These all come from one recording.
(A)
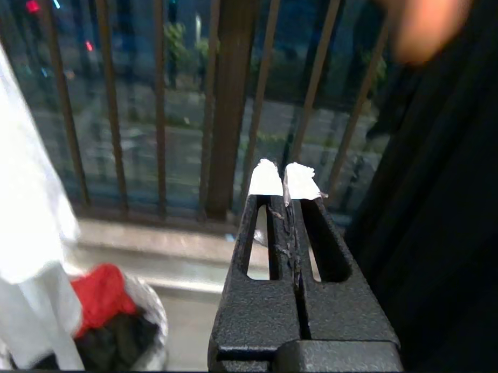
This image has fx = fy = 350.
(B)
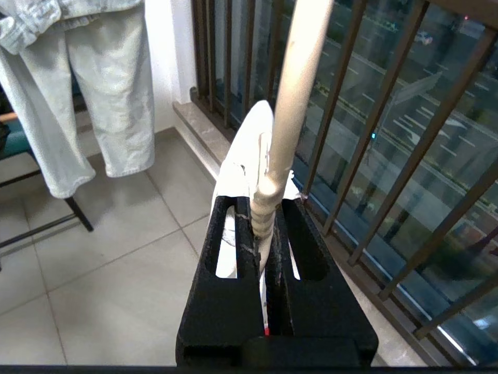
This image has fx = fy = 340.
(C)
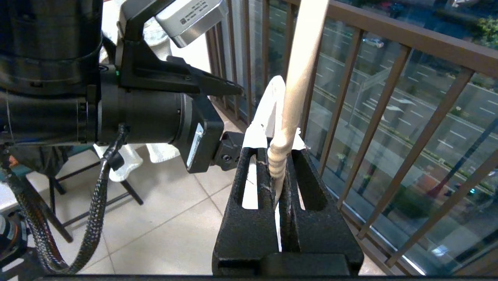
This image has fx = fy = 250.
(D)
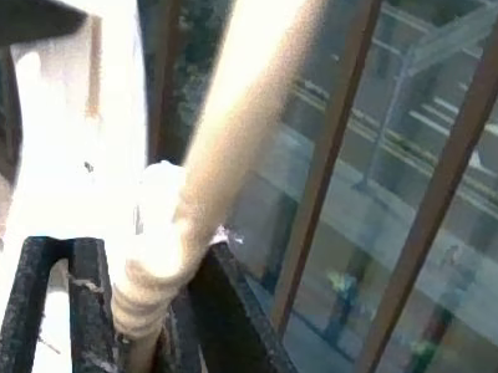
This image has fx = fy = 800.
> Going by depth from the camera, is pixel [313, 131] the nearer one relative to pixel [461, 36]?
No
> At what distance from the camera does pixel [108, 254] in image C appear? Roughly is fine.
1300 mm
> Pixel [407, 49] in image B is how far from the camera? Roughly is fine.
649 mm
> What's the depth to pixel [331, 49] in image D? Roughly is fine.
836 mm
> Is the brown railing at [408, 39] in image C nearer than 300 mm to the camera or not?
No
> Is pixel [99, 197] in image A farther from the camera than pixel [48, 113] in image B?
Yes
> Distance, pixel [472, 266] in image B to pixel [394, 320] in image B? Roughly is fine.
277 mm
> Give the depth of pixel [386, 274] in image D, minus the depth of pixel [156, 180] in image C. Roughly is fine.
-684 mm
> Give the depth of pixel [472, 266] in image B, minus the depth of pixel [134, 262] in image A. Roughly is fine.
-408 mm
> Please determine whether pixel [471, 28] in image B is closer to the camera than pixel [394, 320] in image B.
Yes
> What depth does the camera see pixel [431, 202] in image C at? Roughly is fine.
665 mm
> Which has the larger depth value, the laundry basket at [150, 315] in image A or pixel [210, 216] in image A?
Pixel [210, 216] in image A
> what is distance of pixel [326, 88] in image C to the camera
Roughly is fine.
821 mm
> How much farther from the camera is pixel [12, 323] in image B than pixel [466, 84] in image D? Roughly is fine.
460 mm
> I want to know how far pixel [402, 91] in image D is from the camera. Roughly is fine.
793 mm
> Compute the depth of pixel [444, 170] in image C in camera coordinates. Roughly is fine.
600 mm
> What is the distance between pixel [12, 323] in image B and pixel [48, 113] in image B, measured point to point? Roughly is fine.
853 mm
